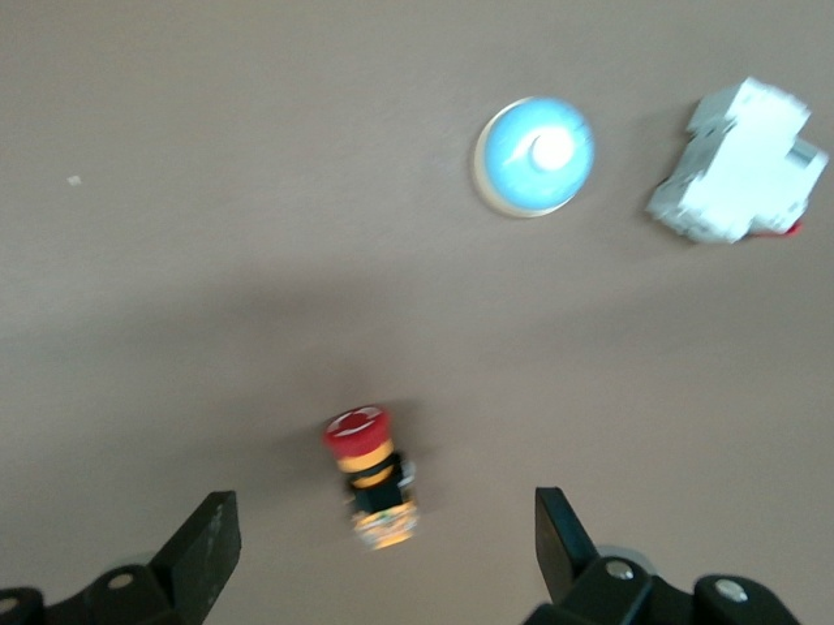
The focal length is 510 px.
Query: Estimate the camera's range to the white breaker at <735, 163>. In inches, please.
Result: 10.7
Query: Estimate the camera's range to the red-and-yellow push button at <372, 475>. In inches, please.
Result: 11.3
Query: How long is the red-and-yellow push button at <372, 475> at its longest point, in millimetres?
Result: 82
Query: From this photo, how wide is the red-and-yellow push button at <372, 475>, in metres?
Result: 0.040
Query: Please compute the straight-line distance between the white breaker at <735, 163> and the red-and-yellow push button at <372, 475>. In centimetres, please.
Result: 26.5
